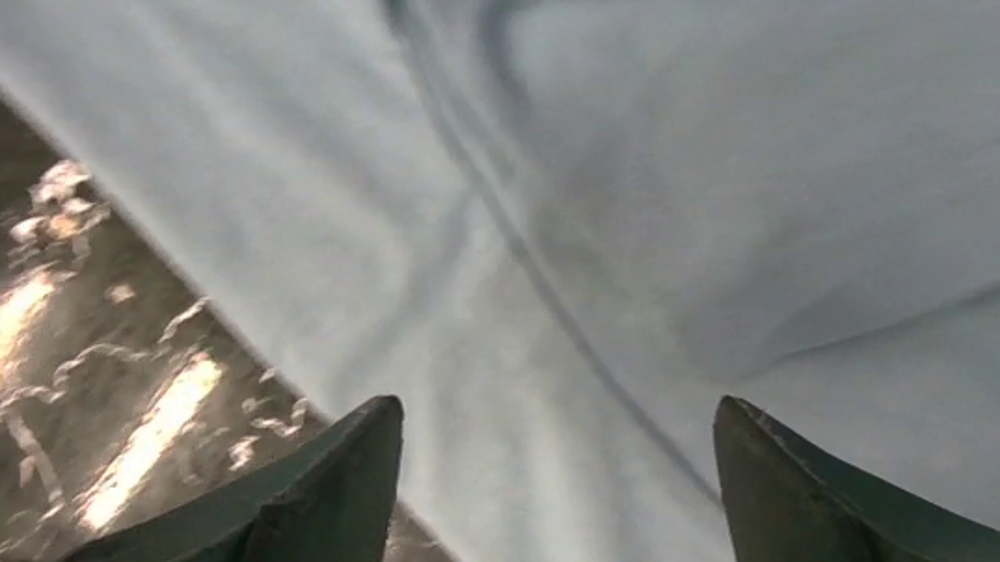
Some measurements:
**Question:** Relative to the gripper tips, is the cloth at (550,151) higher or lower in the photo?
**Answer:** Higher

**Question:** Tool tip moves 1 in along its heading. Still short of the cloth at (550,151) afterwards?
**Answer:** Yes

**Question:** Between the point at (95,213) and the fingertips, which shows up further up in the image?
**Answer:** The point at (95,213)

